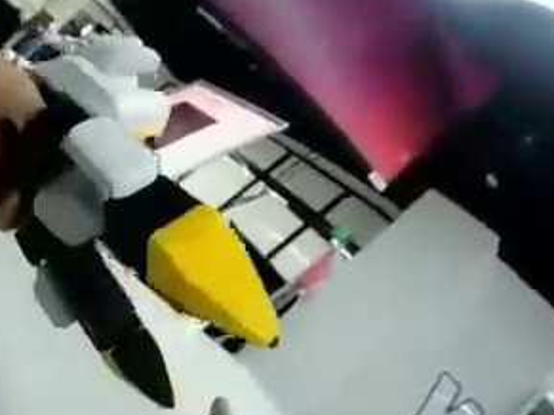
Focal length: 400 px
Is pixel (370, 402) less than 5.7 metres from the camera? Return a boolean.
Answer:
true
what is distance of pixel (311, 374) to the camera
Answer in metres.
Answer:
2.79 metres or so.
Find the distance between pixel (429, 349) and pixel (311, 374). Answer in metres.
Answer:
Around 0.91 metres.
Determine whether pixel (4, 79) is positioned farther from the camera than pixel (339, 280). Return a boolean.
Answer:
false
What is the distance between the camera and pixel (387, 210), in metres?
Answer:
Somewhere near 4.00 metres.
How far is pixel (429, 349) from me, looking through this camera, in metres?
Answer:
2.63 metres, roughly.
